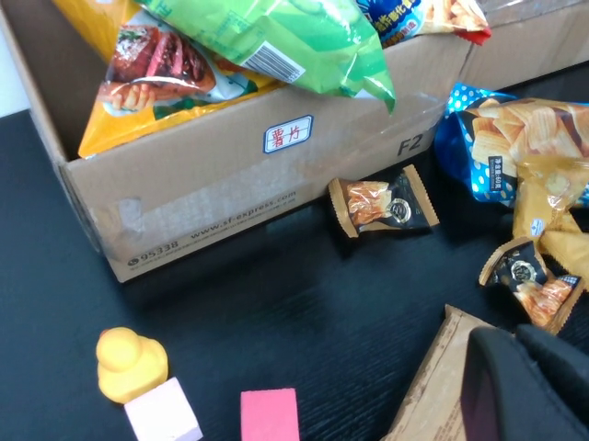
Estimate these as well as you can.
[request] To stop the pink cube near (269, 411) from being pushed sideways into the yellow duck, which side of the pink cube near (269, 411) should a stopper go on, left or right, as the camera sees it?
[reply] left
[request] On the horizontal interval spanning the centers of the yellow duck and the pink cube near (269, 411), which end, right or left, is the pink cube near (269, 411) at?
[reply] right
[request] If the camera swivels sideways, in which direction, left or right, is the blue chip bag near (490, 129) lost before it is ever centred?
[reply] left
